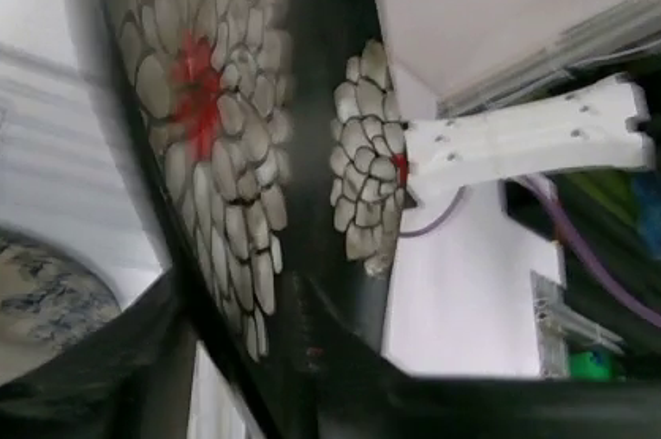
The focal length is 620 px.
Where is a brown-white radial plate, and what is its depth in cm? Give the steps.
Pixel: (370, 157)
Endpoints: (369, 43), (369, 273)
Span in the image = 273 − 43 = 230 px
True span ≈ 9.7 cm
Distance from the camera = focal length × true span / span in the image = 620 × 9.7 / 230 = 26.1 cm
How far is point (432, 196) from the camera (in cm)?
58.6
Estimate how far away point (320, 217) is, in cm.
22.4
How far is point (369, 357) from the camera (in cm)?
9.0
